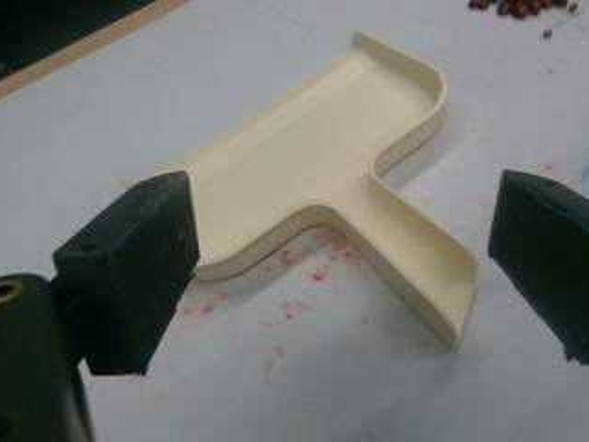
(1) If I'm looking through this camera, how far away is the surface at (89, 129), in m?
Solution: 0.301 m
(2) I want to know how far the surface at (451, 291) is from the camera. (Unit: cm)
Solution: 15.7 cm
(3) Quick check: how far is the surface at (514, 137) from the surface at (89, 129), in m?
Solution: 0.282 m
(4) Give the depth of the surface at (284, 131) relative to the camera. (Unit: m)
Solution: 0.243 m
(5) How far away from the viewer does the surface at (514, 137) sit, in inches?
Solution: 7.6 in
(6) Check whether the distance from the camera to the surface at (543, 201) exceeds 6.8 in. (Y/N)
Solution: N
